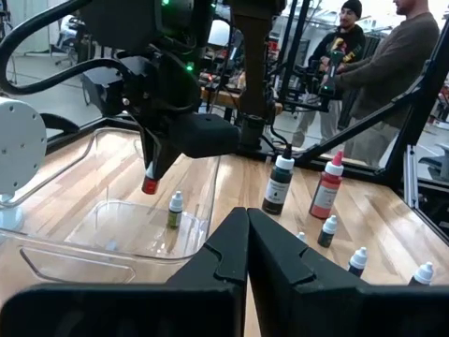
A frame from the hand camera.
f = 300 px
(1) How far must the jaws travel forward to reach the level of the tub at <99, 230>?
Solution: 233 mm
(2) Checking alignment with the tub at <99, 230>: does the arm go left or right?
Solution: Left
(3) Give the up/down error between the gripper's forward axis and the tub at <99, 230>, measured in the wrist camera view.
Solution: Down: 143 mm
